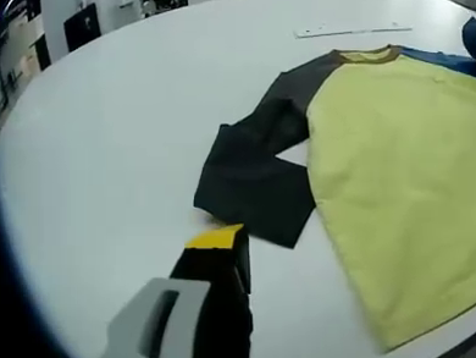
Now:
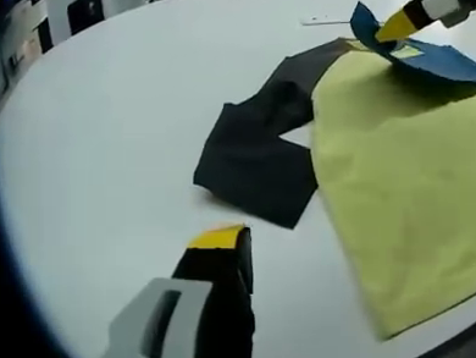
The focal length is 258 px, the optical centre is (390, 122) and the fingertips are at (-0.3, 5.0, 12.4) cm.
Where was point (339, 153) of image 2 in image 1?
[336, 170]
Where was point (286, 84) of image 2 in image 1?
[281, 102]
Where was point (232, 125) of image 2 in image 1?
[229, 146]
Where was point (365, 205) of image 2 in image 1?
[364, 220]
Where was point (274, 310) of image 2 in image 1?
[275, 326]
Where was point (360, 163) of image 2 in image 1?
[358, 178]
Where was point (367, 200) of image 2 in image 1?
[366, 215]
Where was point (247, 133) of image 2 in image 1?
[244, 154]
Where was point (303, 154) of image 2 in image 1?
[300, 173]
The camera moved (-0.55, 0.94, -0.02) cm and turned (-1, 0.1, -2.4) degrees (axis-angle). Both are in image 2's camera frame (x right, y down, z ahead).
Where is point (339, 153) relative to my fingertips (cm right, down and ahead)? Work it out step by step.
Same point in image 1: (336, 170)
Lens distortion: small
Corrected for the turn = (336, 170) rotated by (1, -0.1, 2.4) degrees = (334, 163)
Parallax in y = 163 − 153 = 10 px
Pixels from centre = 163 − 122 = 41 px
Depth = (focal length × move down − pixels from centre × move ahead) ÷ parallax = (258 × 0.94 − 41 × (-0.02)) ÷ 10 = (242.52 − (-0.82)) ÷ 10 = 243.34 ÷ 10 = 24.3 cm
Right of the camera ≈ -5.0 cm
Down from the camera ≈ 3.0 cm
From the fingertips = (right, down, depth) − fingertips = (-5.0, 3.0, 24.3) − (-0.3, 5.0, 12.4) = (-4.7, -2.0, 11.9) cm
Between the fingers? no
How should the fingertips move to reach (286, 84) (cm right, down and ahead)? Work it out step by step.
Same point in image 1: (281, 102)
Lens distortion: small
Corrected for the turn = (281, 102) rotated by (1, -0.1, 2.4) degrees = (281, 93)
Parallax in y = 93 − 84 = 9 px, too small to triangulate
Depth by eye ≈ 30.7 cm
Right of the camera ≈ -13.3 cm
Down from the camera ≈ -4.8 cm
From the fingertips = (right, down, depth) − fingertips = (-13.3, -4.8, 30.7) − (-0.3, 5.0, 12.4) = (-13.0, -9.8, 18.3) cm
Between the fingers? no
